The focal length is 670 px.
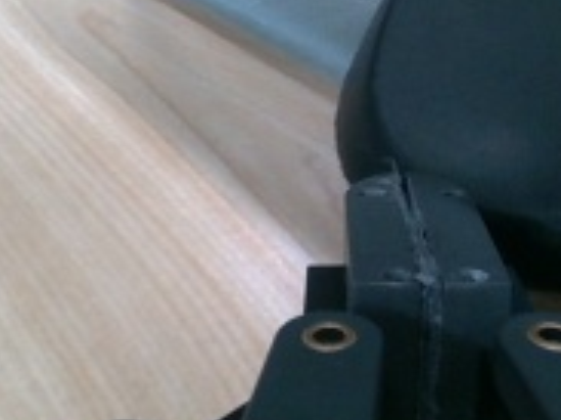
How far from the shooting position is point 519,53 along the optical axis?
0.337ft

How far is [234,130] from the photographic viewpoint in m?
0.183

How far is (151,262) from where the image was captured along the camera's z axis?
17.0 cm

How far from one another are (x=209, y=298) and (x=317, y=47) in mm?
72

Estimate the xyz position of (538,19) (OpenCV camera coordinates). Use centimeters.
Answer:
(4.2, -3.1, 10.5)

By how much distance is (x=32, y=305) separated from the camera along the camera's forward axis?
0.580 ft

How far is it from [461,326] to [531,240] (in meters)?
0.022

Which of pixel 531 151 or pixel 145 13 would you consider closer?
pixel 531 151

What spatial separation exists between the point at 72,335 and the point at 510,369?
0.411ft

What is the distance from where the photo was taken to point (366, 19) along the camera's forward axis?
0.178 metres

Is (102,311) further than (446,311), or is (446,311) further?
(102,311)

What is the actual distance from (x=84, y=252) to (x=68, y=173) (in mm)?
30

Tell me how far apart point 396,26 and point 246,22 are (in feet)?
0.261

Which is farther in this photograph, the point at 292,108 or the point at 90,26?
the point at 90,26

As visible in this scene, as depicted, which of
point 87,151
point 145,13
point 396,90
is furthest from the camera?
point 145,13

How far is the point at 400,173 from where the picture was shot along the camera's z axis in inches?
4.08

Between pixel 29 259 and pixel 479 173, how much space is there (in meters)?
0.134

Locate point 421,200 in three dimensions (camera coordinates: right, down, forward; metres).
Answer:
(0.020, -0.001, 0.092)

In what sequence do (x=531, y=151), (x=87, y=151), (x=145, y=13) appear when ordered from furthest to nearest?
(x=145, y=13) > (x=87, y=151) > (x=531, y=151)

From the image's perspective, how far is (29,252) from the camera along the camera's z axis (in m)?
0.188

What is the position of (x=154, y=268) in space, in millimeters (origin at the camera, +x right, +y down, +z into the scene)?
(-30, 14, 168)

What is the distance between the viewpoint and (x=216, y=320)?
6.07 inches

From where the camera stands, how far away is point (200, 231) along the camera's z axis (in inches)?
6.65
